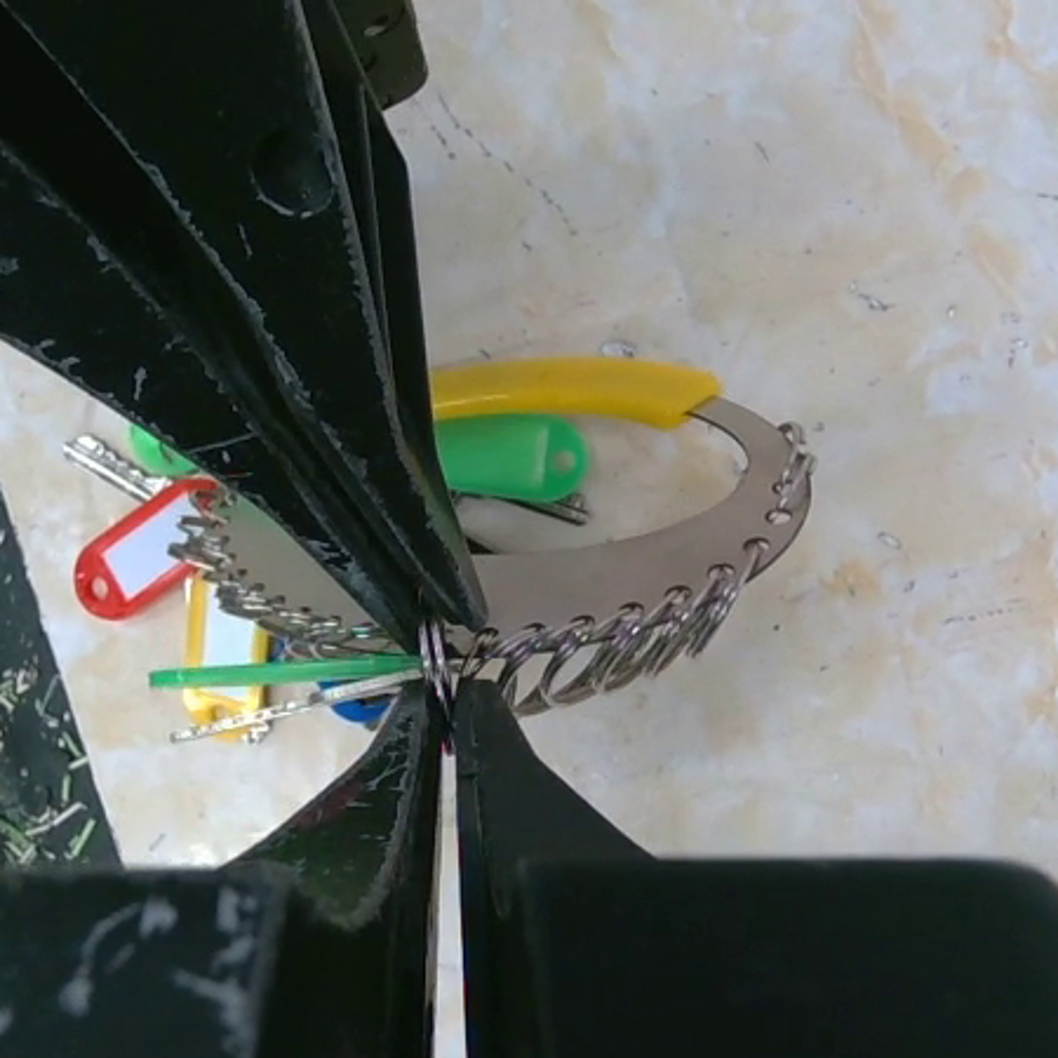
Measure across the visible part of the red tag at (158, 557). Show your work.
Physical size ~ 2.2 cm
Edge pixels: (129, 516), (178, 585)
Size in the image = sqrt((178 - 129)**2 + (585 - 516)**2) = 85 px
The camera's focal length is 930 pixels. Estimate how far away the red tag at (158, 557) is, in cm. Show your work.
Distance = focal length * physical size / size in the image = 930 * 2.2 / 85 = 24.1 cm
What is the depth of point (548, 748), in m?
0.244
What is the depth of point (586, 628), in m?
0.163
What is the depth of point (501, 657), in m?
0.159
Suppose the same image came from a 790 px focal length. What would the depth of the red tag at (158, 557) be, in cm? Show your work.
Distance = focal length * physical size / size in the image = 790 * 2.2 / 85 = 20.4 cm
